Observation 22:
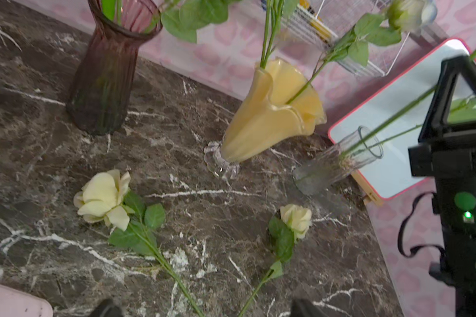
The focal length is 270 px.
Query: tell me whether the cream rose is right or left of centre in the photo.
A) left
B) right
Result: A
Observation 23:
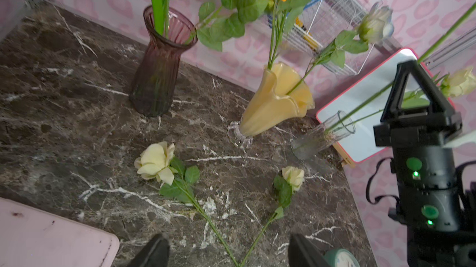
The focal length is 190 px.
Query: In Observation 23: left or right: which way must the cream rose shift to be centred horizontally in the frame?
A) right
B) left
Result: A
